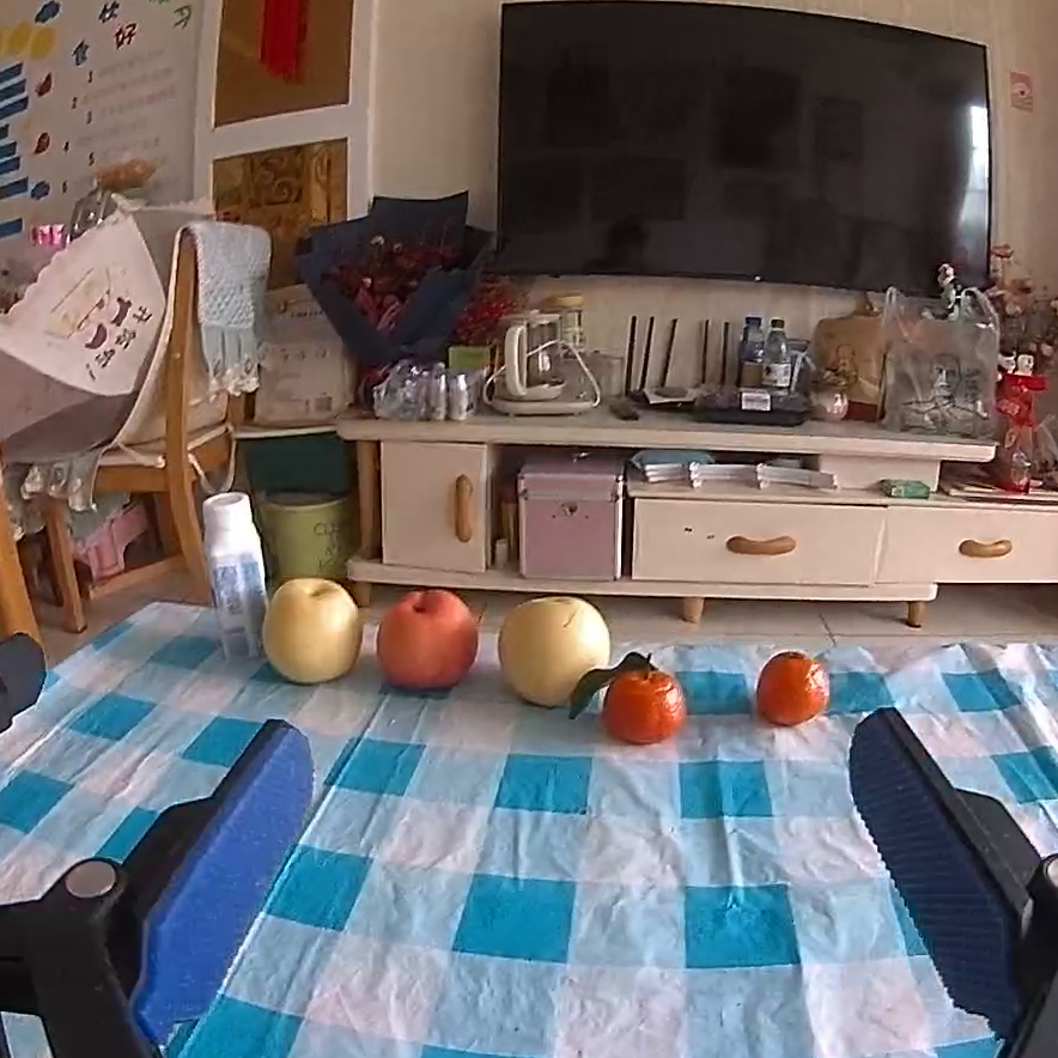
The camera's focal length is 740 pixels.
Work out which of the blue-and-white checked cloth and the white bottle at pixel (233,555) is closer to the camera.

The blue-and-white checked cloth

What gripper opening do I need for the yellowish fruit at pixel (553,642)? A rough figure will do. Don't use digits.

Eight centimetres

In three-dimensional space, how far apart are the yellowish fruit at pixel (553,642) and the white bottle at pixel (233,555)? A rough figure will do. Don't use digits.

Twenty-six centimetres

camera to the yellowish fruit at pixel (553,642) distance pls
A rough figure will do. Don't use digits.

Forty-nine centimetres

